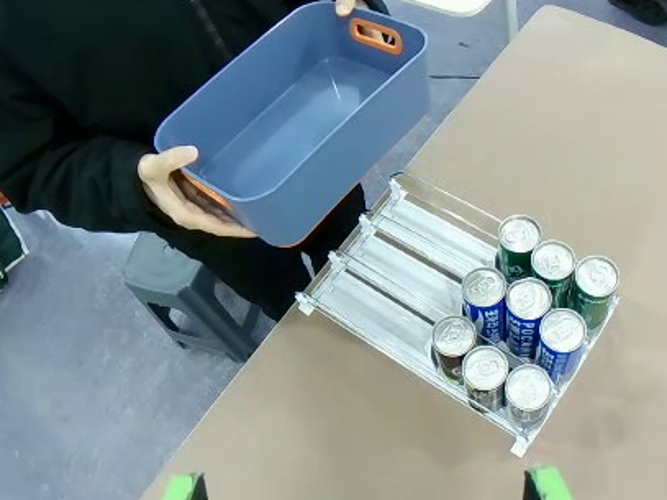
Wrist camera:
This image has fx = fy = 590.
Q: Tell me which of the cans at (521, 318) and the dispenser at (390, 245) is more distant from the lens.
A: The dispenser.
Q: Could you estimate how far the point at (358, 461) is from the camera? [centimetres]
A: Roughly 72.9 cm.
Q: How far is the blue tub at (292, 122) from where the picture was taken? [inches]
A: Roughly 27.9 in.
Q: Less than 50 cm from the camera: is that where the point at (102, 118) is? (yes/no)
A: No.
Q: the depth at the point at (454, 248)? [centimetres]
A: Roughly 83.7 cm.
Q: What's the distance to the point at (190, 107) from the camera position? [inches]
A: Roughly 25.1 in.
